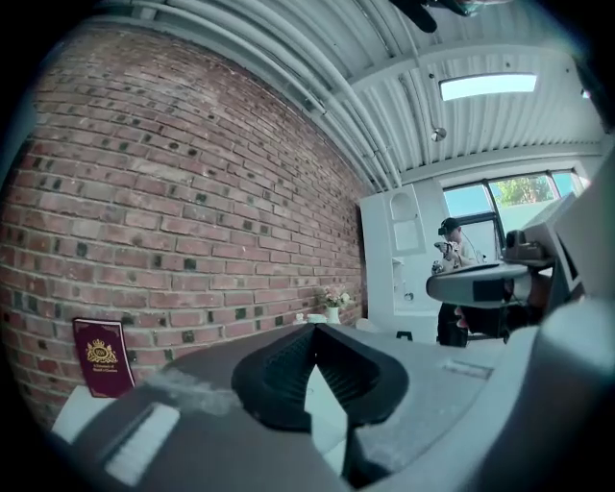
<question>Compare the point at x=370, y=342 with the point at x=417, y=211: which one is closer to the camera?</question>
<answer>The point at x=370, y=342</answer>
<question>I'd like the distance from the camera to the point at x=237, y=293.</question>
<answer>Roughly 49.2 centimeters</answer>
<question>How much distance separates the camera from the point at x=191, y=244?</question>
<answer>Roughly 39.4 centimeters</answer>
